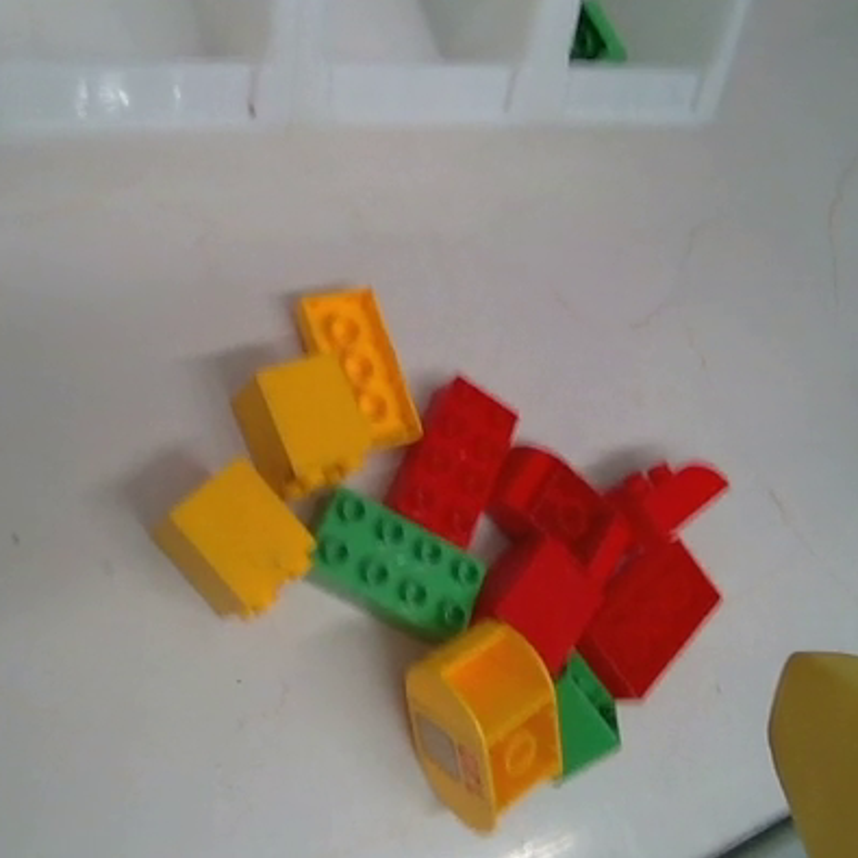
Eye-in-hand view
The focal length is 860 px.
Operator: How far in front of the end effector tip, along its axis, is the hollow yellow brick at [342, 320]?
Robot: ~24.1 centimeters
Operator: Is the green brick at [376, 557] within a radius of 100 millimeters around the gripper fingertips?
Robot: Nope
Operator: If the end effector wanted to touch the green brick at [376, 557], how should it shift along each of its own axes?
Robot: 0.5 centimeters right, 10.9 centimeters down, 17.0 centimeters forward
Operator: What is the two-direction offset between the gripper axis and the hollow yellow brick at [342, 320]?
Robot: 0.8 centimeters left, 5.0 centimeters down
